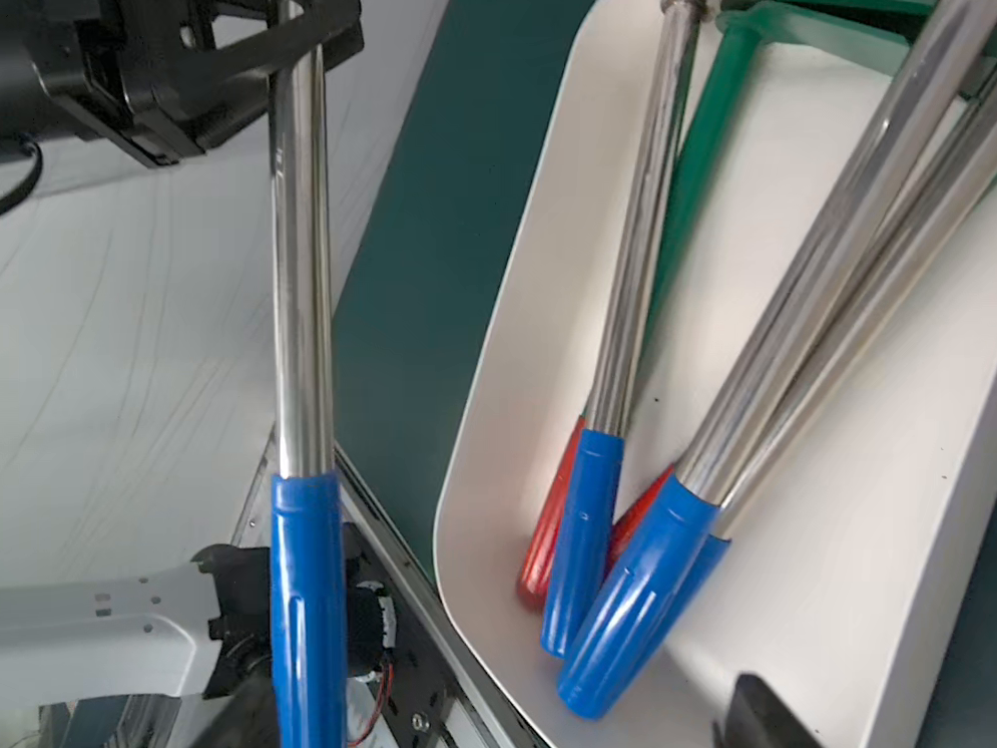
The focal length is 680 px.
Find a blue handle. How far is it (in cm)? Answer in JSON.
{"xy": [311, 589], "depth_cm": 24.4}
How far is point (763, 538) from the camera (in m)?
0.333
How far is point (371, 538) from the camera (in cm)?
57.1
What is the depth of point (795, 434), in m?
0.287
